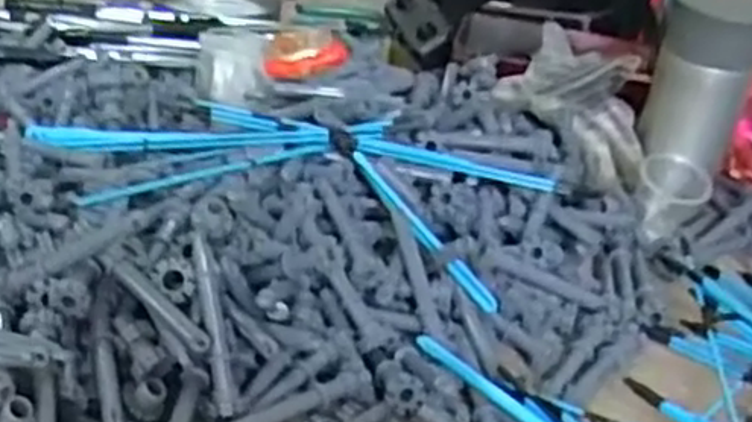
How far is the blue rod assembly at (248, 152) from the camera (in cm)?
64.5
